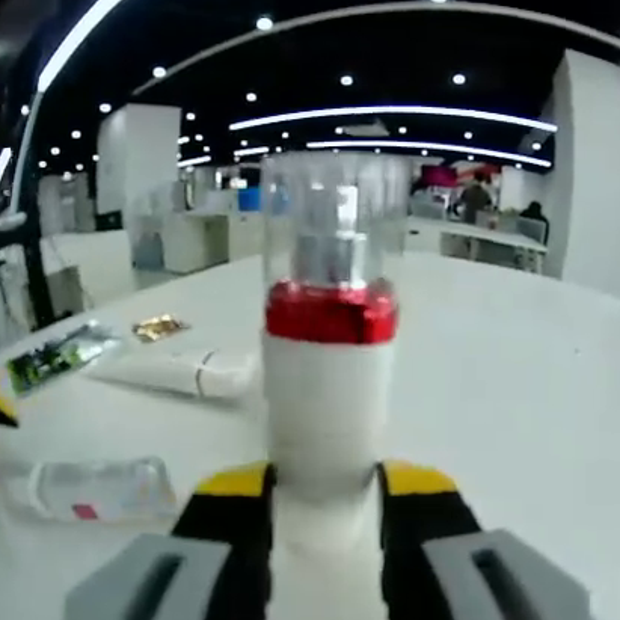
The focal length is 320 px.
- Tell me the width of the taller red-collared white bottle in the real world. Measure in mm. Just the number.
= 35
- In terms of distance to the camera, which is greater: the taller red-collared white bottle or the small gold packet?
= small gold packet
